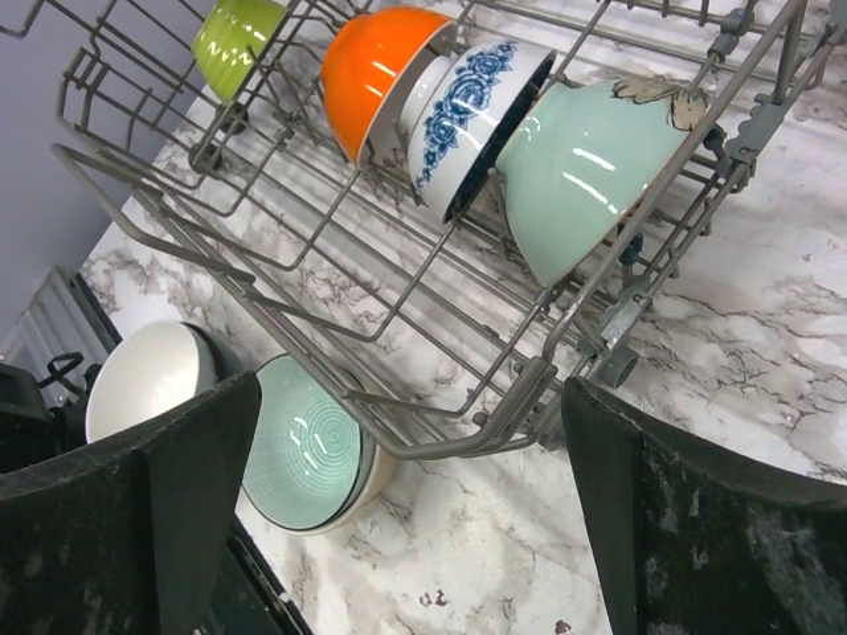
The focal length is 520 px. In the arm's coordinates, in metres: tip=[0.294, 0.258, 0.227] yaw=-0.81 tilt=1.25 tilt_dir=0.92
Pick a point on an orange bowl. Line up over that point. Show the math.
Orange bowl: at (372, 52)
Spot straight below the gripper: (481, 418)
Gap right in the picture ≈ -0.064 m
Gap up in the picture ≈ 0.229 m
Picture right, in the arm's axes = (cos(yaw), sin(yaw)) = (cos(-0.81), sin(-0.81)) = (0.689, -0.724)
Picture up, in the arm's axes = (-sin(yaw), cos(yaw)) = (0.724, 0.689)
Move = gap right × picture right + gap up × picture up = -0.064 × (0.689, -0.724) + 0.229 × (0.724, 0.689) = (0.122, 0.204) m
Goal = tip + move = (0.294, 0.258) + (0.122, 0.204) = (0.416, 0.462) m
Distance to move = √(0.122² + 0.204²) = 0.238 m
Lined up to begin with (within 0.02 m)? 0.238 ≥ 0.02, so no
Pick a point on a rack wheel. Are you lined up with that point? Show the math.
Rack wheel: at (616, 371)
Spot straight below the gripper: (481, 418)
Gap right in the picture ≈ 0.039 m
Gap up in the picture ≈ 0.041 m
Picture right, in the arm's axes = (cos(yaw), sin(yaw)) = (cos(-0.81), sin(-0.81)) = (0.689, -0.724)
Picture up, in the arm's axes = (-sin(yaw), cos(yaw)) = (0.724, 0.689)
Move = gap right × picture right + gap up × picture up = 0.039 × (0.689, -0.724) + 0.041 × (0.724, 0.689) = (0.057, 0.000) m
Goal = tip + move = (0.294, 0.258) + (0.057, 0.000) = (0.351, 0.258) m
Distance to move = √(0.057² + 0.000²) = 0.057 m
Lined up (within 0.02 m)? 0.057 ≥ 0.02, so no
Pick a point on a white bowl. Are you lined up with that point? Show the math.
White bowl: at (160, 367)
Spot straight below the gripper: (481, 418)
Gap right in the picture ≈ -0.315 m
Gap up in the picture ≈ 0.081 m
Picture right, in the arm's axes = (cos(yaw), sin(yaw)) = (cos(-0.81), sin(-0.81)) = (0.689, -0.724)
Picture up, in the arm's axes = (-sin(yaw), cos(yaw)) = (0.724, 0.689)
Move = gap right × picture right + gap up × picture up = -0.315 × (0.689, -0.724) + 0.081 × (0.724, 0.689) = (-0.158, 0.284) m
Goal = tip + move = (0.294, 0.258) + (-0.158, 0.284) = (0.136, 0.542) m
Distance to move = √((-0.158)² + 0.284²) = 0.325 m
Lined up (within 0.02 m)? 0.325 ≥ 0.02, so no
